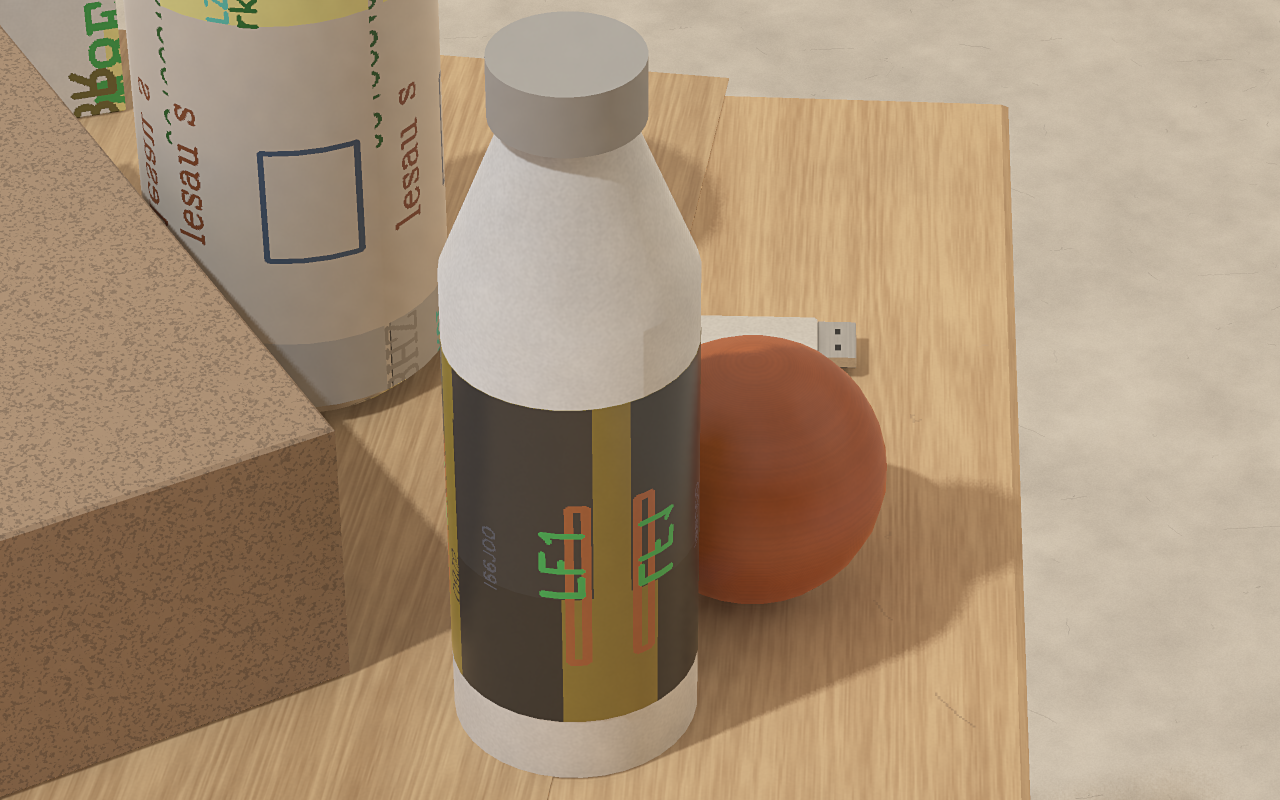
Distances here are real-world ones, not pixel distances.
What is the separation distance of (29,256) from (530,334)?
5.82 inches

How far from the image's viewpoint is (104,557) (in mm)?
744

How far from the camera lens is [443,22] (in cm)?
234.6

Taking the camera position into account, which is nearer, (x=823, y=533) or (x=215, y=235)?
(x=823, y=533)

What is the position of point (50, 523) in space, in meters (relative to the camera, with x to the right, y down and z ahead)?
(-0.113, 0.024, 0.733)

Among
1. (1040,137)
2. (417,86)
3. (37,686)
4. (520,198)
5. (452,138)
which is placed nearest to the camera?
(520,198)

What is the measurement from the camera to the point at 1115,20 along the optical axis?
2347 mm

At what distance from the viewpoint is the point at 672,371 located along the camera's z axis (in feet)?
2.363

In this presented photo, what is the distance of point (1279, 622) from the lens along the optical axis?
1.887m

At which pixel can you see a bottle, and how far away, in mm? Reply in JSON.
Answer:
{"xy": [571, 414], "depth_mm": 715}

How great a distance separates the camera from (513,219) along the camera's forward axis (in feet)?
2.302

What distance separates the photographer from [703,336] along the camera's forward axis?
87.9 cm

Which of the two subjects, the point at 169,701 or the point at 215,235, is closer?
the point at 169,701

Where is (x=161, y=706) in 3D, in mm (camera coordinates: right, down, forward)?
(-97, 62, 773)

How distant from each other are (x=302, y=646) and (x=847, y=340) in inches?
6.48

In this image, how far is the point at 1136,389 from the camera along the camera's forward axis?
2.042 meters

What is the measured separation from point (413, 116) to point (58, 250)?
83mm

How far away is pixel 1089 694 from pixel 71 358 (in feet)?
3.707
